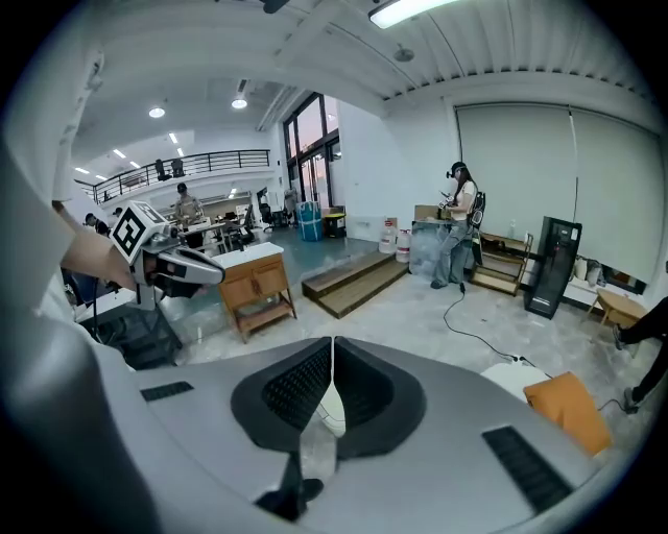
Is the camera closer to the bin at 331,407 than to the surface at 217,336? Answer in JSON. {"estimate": true}
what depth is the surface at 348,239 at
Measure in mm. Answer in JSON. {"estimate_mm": 3502}
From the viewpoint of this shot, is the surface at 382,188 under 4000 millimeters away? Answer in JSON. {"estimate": true}
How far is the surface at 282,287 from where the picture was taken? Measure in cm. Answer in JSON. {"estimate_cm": 138.8}
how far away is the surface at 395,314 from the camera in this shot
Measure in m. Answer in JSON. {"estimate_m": 1.506}
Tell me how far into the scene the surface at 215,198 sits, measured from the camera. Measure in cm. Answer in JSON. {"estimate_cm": 695.1}
